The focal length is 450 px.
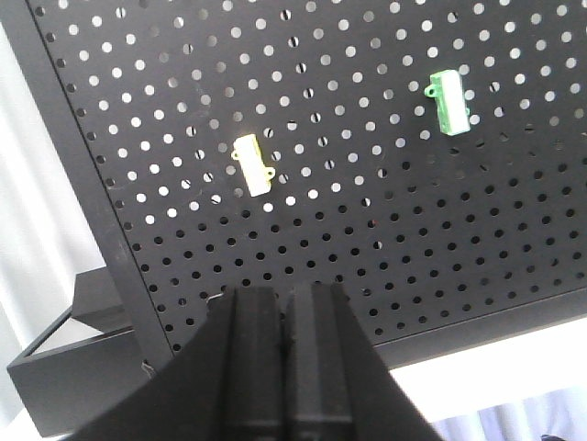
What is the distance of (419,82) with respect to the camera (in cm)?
27.8

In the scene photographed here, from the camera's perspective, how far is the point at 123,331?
1.166 feet

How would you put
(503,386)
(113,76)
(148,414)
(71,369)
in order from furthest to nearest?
(71,369)
(503,386)
(113,76)
(148,414)

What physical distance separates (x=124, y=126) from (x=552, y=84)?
0.264 meters

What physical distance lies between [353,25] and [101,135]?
6.65 inches

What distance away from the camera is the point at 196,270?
1.001 feet

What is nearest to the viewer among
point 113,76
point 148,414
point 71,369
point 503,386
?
point 148,414

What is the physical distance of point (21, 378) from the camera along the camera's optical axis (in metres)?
0.358

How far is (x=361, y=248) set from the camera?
302 mm

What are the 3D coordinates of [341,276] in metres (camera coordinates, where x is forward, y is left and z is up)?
(0.310, -0.040, -0.052)

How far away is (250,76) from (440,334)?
21.6cm

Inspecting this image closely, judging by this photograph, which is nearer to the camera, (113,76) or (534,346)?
(113,76)

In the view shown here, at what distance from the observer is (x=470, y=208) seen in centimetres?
29.6

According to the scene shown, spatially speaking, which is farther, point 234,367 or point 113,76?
point 113,76

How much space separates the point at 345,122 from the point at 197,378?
22.9 centimetres

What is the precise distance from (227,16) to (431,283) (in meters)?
0.216

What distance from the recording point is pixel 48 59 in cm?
27.3

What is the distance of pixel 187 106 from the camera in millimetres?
281

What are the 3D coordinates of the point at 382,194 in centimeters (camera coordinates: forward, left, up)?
(29.3, -6.4, 0.4)

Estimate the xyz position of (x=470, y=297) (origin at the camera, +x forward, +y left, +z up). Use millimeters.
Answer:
(311, -127, -66)

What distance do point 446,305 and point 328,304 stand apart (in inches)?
9.46

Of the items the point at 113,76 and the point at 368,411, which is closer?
the point at 368,411

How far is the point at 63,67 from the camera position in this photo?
0.906 ft
